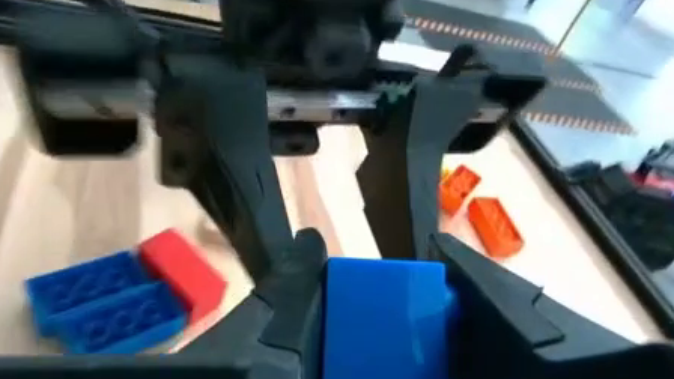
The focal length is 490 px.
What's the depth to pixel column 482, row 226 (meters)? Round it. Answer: 0.51 meters
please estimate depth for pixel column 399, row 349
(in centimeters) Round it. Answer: 8 centimeters
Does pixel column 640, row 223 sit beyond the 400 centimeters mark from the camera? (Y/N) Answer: N
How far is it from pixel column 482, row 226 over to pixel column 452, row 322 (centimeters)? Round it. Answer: 44 centimeters
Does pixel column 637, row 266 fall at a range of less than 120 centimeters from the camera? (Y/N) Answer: Y
